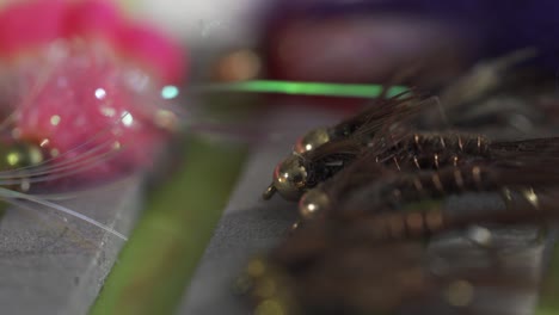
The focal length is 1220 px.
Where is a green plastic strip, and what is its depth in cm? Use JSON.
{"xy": [305, 90], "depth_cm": 10.0}
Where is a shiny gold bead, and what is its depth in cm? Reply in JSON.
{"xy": [290, 178], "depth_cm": 8.4}
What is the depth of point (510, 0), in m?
0.10
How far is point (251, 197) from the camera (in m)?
0.09
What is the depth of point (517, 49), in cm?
9.7
